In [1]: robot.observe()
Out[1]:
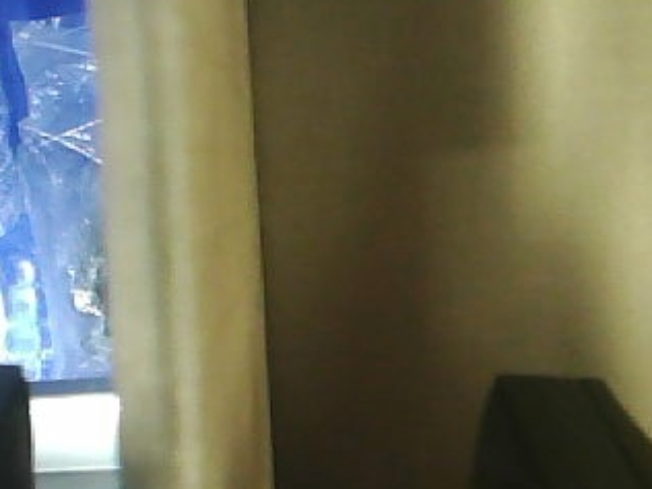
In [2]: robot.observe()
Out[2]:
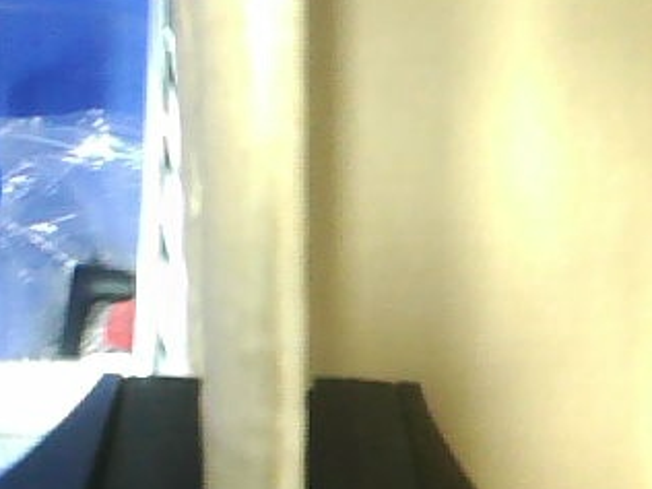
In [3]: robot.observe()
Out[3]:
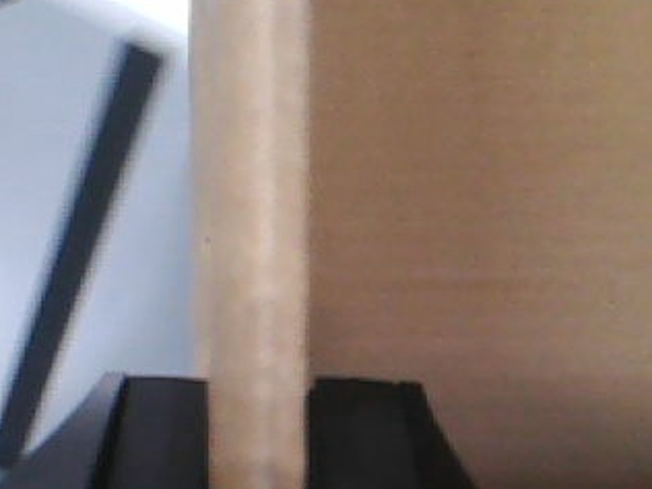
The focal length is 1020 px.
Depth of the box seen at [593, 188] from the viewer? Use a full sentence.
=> The box seen at [593, 188] lies at roughly 324 mm from the camera.
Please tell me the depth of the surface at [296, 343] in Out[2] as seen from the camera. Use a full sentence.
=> The surface at [296, 343] in Out[2] appears at a camera distance of 85 mm.
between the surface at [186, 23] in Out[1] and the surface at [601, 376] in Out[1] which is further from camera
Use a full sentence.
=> Depth comparison of the surface at [186, 23] in Out[1] and the surface at [601, 376] in Out[1]: the farther is the surface at [601, 376] in Out[1].
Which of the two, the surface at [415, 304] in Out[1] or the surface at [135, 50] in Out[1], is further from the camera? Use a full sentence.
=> Of the two, the surface at [415, 304] in Out[1] and the surface at [135, 50] in Out[1], the farther is the surface at [415, 304] in Out[1].
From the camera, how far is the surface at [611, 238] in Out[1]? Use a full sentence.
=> The distance from the camera to the surface at [611, 238] in Out[1] is 291 mm.
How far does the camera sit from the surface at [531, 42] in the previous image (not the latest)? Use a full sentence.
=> The distance between the lens and the surface at [531, 42] in the previous image (not the latest) is 293 mm.
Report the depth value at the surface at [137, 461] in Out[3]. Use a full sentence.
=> The z-distance from the camera to the surface at [137, 461] in Out[3] is 97 mm.
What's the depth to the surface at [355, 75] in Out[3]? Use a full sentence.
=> Measured from the camera, the surface at [355, 75] in Out[3] is 318 mm away.
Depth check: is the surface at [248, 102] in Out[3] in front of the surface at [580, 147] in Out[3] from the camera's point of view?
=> Yes.
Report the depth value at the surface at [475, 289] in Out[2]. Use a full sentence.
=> The surface at [475, 289] in Out[2] is at a depth of 287 mm.
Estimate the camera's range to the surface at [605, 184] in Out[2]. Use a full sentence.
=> The distance from the camera to the surface at [605, 184] in Out[2] is 297 mm.
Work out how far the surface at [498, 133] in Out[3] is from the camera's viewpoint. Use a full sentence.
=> The camera sees the surface at [498, 133] in Out[3] at a depth of 320 mm.
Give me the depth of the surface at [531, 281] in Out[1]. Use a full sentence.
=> The depth at the surface at [531, 281] in Out[1] is 291 mm.
